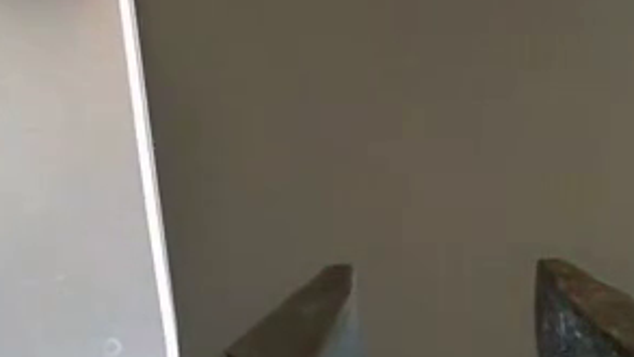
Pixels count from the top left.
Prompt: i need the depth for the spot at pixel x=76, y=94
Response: 235 mm.

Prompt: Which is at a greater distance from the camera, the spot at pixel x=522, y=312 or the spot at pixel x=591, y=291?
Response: The spot at pixel x=522, y=312.

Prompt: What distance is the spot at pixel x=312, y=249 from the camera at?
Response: 226 mm.

